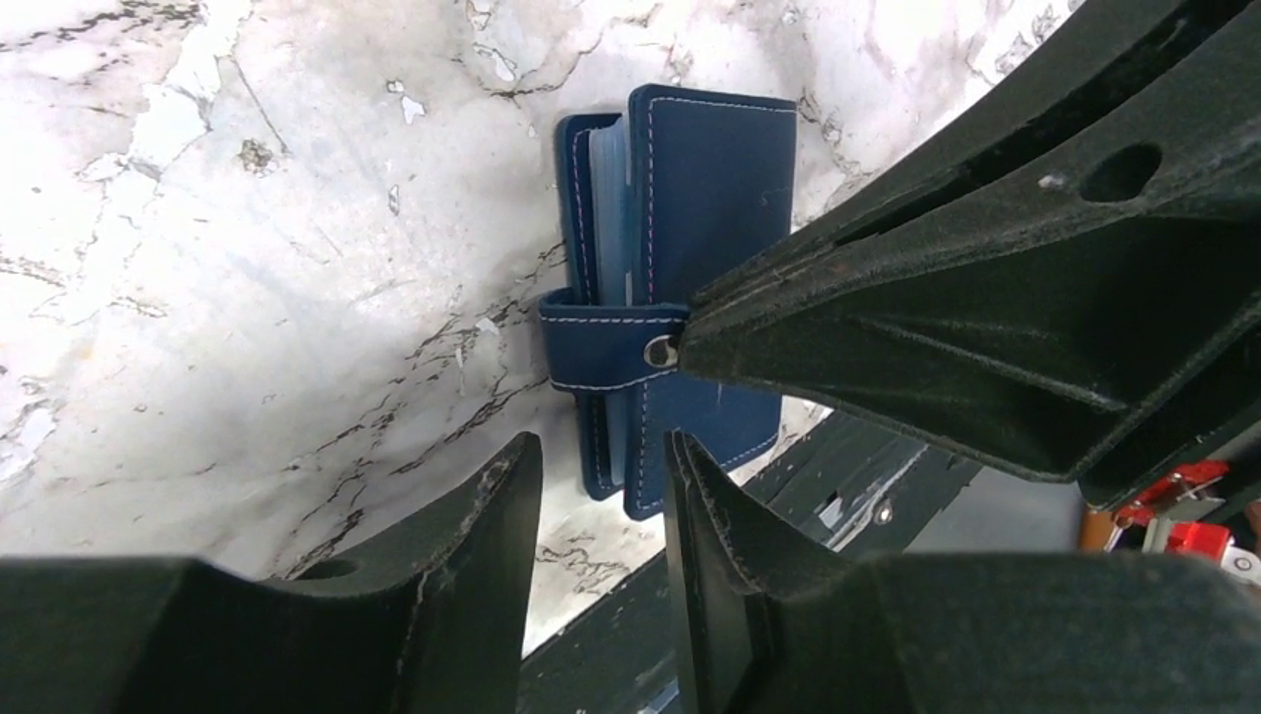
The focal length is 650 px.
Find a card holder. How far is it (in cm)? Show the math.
Position in the image: (711, 140)
Edge pixels: (650, 514), (676, 88)
Apparent span = √((676 − 650)² + (514 − 88)²) = 427 px
True span ≈ 10.0 cm
Distance = focal length × true span / apparent span = 650 × 10.0 / 427 = 15.2 cm
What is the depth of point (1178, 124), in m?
0.08
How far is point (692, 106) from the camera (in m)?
0.14
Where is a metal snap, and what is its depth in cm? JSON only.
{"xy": [663, 345], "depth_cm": 13.9}
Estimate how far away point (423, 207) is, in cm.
13.4
